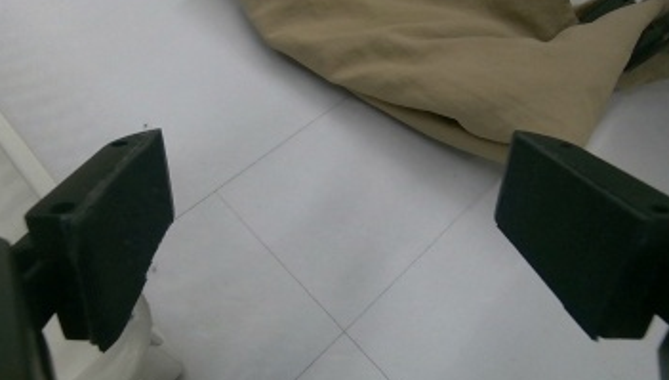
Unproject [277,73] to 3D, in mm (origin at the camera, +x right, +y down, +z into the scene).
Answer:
(-35, -71, 250)

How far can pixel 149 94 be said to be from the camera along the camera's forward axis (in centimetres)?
23.4

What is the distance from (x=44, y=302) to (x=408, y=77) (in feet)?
0.634

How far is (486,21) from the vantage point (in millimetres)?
257

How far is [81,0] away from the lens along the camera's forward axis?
0.271m

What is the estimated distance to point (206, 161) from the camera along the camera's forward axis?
213mm

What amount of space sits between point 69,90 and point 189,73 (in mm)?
69

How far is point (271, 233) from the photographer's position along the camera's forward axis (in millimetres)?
196

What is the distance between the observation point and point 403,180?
0.716 feet

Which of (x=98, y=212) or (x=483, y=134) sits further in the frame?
(x=483, y=134)

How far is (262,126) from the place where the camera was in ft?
0.749

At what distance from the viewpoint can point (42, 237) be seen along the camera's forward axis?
0.210 feet

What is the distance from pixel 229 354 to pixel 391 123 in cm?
14.8

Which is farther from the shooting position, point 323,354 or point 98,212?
point 323,354

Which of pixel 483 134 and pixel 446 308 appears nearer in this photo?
pixel 446 308

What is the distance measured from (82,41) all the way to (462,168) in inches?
9.56

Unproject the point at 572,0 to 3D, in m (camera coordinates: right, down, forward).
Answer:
(0.170, -0.135, 0.307)
